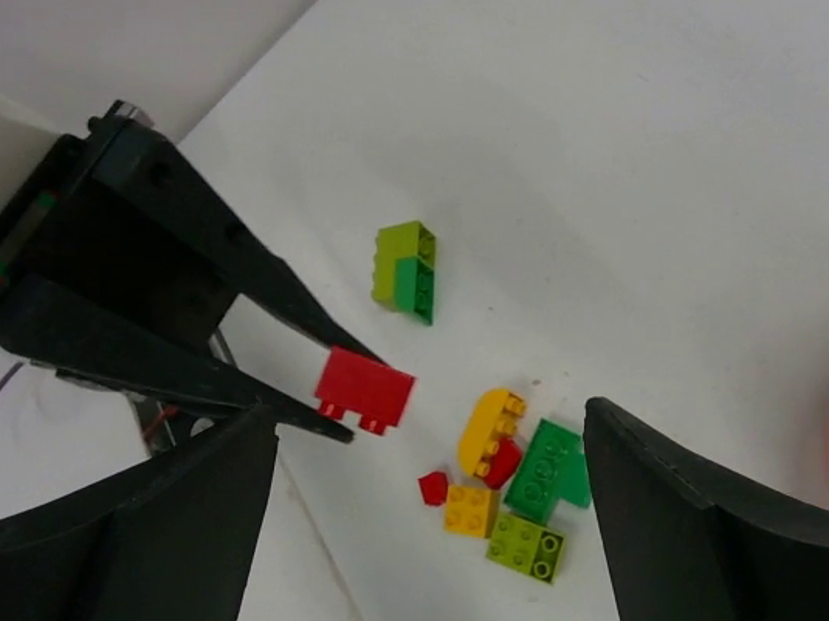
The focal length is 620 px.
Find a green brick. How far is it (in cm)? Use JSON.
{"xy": [552, 454], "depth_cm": 40.6}
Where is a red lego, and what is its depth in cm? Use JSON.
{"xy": [357, 383], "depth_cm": 21.5}
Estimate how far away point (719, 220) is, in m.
0.41
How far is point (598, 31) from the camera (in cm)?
50.3
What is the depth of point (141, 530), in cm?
8.5
